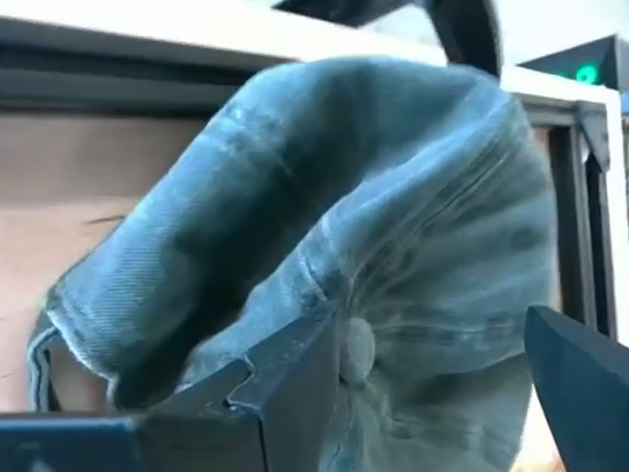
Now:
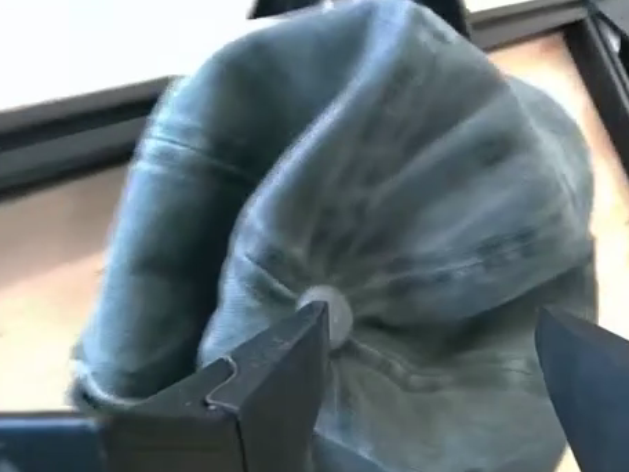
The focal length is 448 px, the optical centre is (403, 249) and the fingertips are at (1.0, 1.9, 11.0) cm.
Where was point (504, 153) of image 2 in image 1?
[531, 243]
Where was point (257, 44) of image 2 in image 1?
[361, 72]
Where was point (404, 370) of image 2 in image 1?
[386, 412]
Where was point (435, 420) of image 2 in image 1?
[405, 467]
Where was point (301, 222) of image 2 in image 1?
[364, 254]
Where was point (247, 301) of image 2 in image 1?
[293, 316]
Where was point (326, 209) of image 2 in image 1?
[386, 247]
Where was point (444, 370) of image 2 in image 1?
[417, 419]
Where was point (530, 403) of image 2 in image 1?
[480, 467]
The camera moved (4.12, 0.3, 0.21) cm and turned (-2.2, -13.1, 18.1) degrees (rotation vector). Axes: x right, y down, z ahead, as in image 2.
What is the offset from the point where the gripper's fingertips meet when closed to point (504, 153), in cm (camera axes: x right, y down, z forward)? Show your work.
In image 1: (531, 243)
Lens distortion: small
Without the rotation = (531, 243) rotated by (2.2, 13.1, -18.1) degrees = (638, 164)
Shift in x = 638 - 504 = 134 px
Pixels from centre = 638 - 403 = 235 px
Depth = (focal length * move right - pixels from centre * move ahead) / shift = (448 * 4.12 - 235 * 0.21) / 134 = (1845.76 - 49.35) / 134 = 1796.41 / 134 = 13.4 cm
Right of the camera = (x - centre x) * depth / focal length = (504 - 403) * 13.4 / 448 = 3.0 cm
Down from the camera = (y - centre y) * depth / focal length = (153 - 249) * 13.4 / 448 = -2.9 cm
From the fingertips = (right, down, depth) - fingertips = (3.0, -2.9, 13.4) - (1.0, 1.9, 11.0) = (2.0, -4.8, 2.4) cm
Would the fingertips close on that exact spot? no
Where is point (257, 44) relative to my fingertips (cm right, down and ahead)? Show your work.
In image 1: (361, 72)
Lens distortion: small
Without the rotation = (361, 72) rotated by (2.2, 13.1, -18.1) degrees = (406, 60)
Shift in x = 406 - 257 = 149 px
Pixels from centre = 406 - 403 = 3 px
Depth = (focal length * move right - pixels from centre * move ahead) / shift = (448 * 4.12 - 3 * 0.21) / 149 = (1845.76 - 0.63) / 149 = 1845.13 / 149 = 12.4 cm
Right of the camera = (x - centre x) * depth / focal length = (257 - 403) * 12.4 / 448 = -4.0 cm
Down from the camera = (y - centre y) * depth / focal length = (44 - 249) * 12.4 / 448 = -5.7 cm
From the fingertips = (right, down, depth) - fingertips = (-4.0, -5.7, 12.4) - (1.0, 1.9, 11.0) = (-5.0, -7.6, 1.4) cm
Would the fingertips close on that exact spot? no
